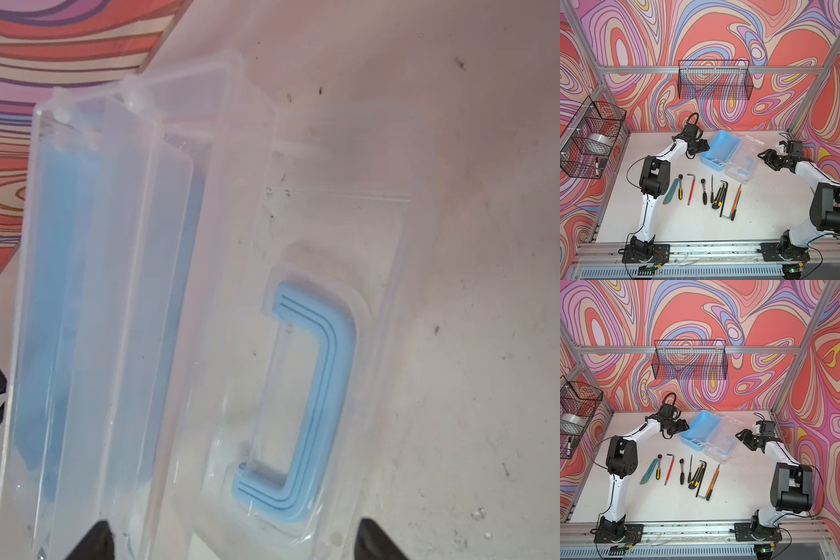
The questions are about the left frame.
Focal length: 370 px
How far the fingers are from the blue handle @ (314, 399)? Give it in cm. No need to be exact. Straight-line range from the fingertips to the blue handle @ (314, 399): 13cm.
